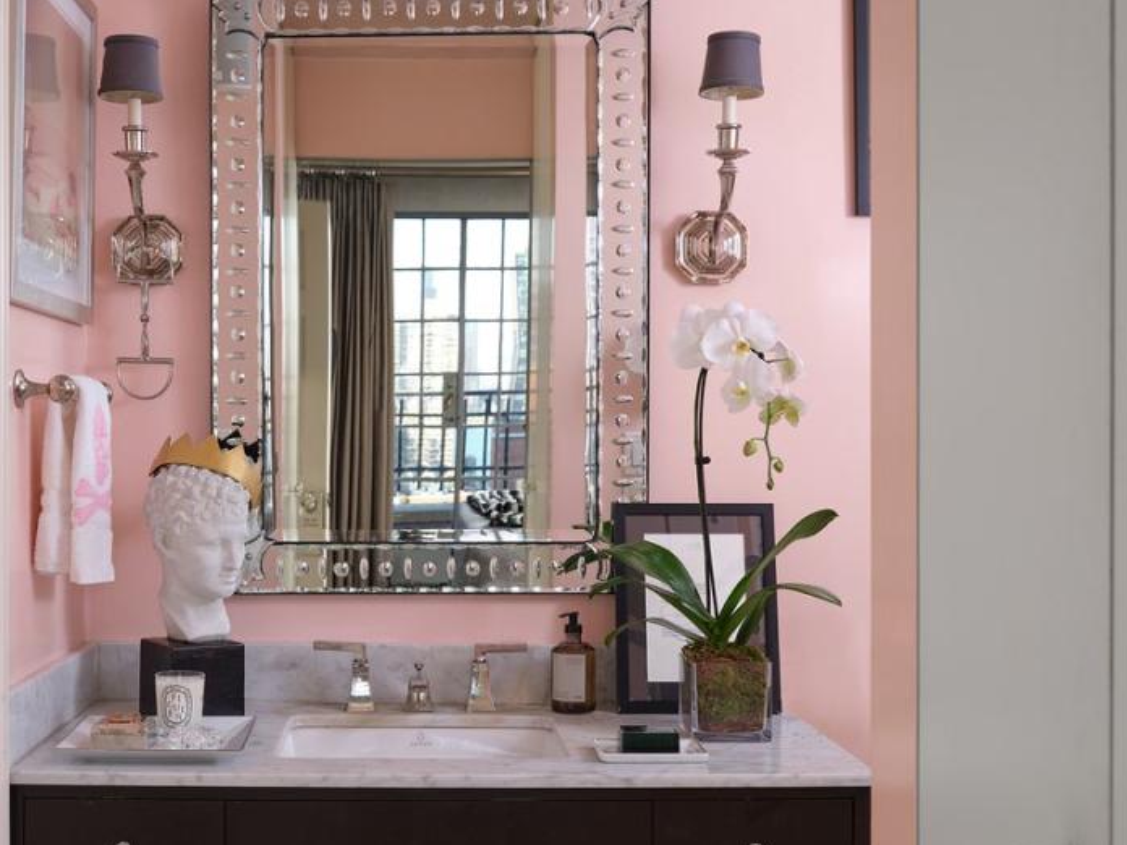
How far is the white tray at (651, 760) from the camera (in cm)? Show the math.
Edge pixels: (595, 756), (708, 754)
Physical size ≈ 17.9 cm
Apparent size = √((708 − 595)² + (756 − 754)²) = 113 px
Focal length ≈ 1430 px
Distance = focal length × physical size ÷ apparent size = 1430 × 17.9 ÷ 113 = 226.5 cm
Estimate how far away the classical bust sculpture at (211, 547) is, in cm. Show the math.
Edge pixels: (208, 435), (208, 641)
Physical size ≈ 35.0 cm
Apparent size = 641 − 435 = 206 px
Distance = focal length × physical size ÷ apparent size = 1430 × 35.0 ÷ 206 = 243.0 cm
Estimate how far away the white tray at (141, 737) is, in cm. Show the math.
Edge pixels: (56, 742), (247, 742)
Physical size ≈ 30.0 cm
Apparent size = 247 − 56 = 191 px
Distance = focal length × physical size ÷ apparent size = 1430 × 30.0 ÷ 191 = 224.6 cm
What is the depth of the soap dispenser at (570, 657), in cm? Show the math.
Edge pixels: (573, 611), (573, 715)
Physical size ≈ 18.9 cm
Apparent size = 715 − 611 = 104 px
Distance = focal length × physical size ÷ apparent size = 1430 × 18.9 ÷ 104 = 259.9 cm
